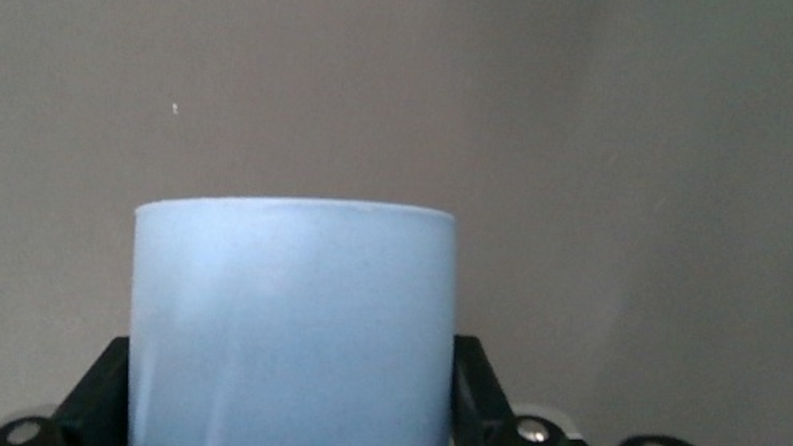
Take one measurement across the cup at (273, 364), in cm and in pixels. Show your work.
Actual size ≈ 6.7 cm
Edges: (130, 364), (450, 364)
Size in pixels = 450 - 130 = 320 px
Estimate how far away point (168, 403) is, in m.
0.120
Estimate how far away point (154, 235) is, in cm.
12.7
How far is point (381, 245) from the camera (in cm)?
11.8
